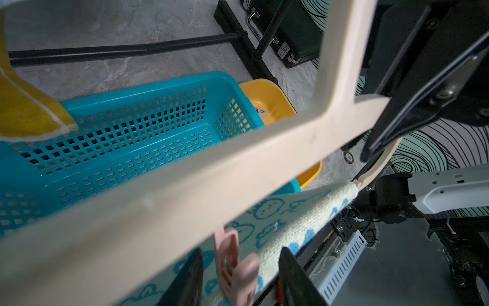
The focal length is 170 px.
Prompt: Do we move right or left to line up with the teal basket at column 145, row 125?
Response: left

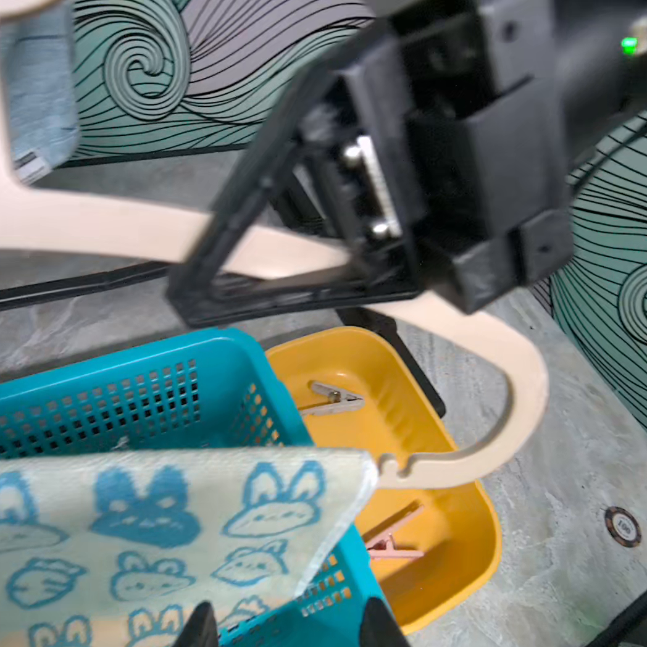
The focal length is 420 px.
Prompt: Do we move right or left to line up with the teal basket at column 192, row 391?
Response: left

